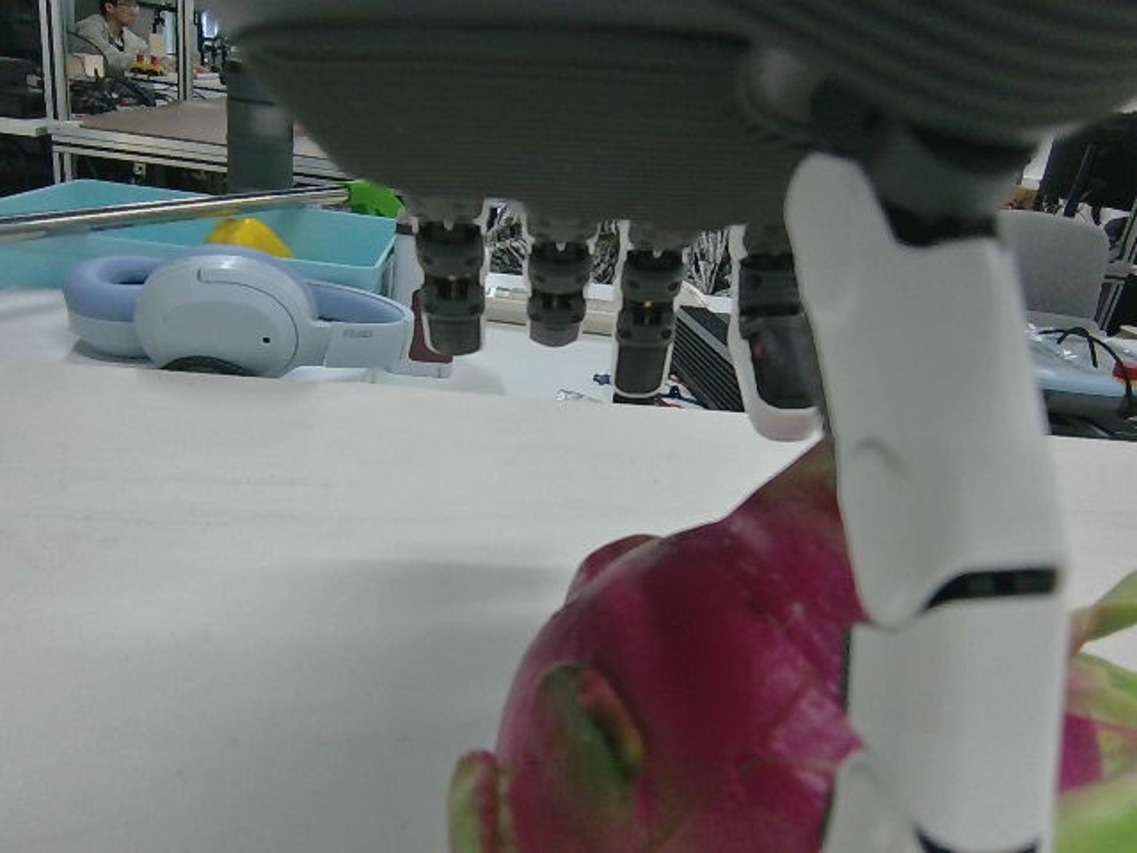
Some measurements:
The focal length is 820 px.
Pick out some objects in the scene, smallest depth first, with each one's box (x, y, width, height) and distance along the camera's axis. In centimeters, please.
- red dragon fruit: [449, 448, 688, 405], 13.1 cm
- blue white headphones: [64, 245, 350, 132], 44.0 cm
- yellow object: [206, 219, 87, 39], 74.2 cm
- light blue plastic bin: [0, 179, 394, 116], 84.8 cm
- green object: [345, 179, 57, 40], 93.1 cm

